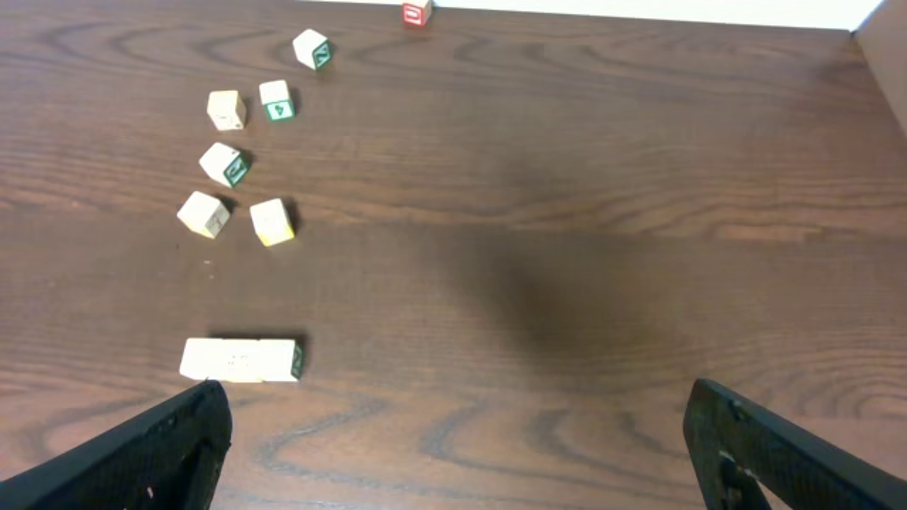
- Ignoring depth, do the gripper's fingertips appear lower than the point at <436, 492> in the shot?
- no
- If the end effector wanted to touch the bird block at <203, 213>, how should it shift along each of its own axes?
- left: 241 mm, then down: 78 mm, then forward: 347 mm
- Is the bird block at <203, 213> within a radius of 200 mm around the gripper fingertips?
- no
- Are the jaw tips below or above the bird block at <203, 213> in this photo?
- below
